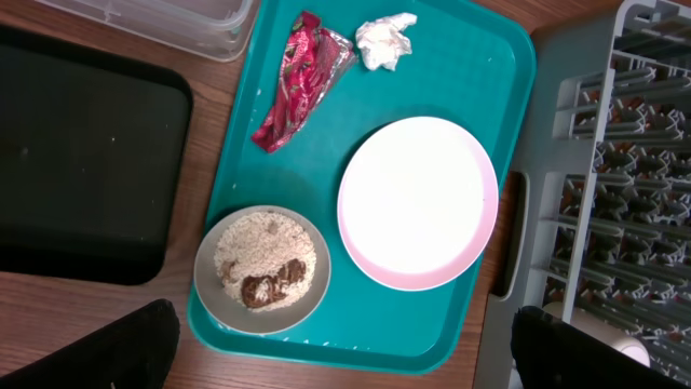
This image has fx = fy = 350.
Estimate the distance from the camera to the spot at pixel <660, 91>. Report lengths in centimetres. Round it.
Around 40 centimeters
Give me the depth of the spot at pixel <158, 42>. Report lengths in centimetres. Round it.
Around 31 centimeters
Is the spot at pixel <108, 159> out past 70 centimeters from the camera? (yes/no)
No
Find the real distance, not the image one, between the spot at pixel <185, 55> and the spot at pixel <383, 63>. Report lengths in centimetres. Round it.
Around 19 centimeters
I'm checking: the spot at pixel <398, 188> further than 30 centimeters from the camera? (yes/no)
Yes
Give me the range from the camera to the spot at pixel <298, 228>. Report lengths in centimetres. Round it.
Around 35 centimeters
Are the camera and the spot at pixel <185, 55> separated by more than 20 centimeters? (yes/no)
Yes
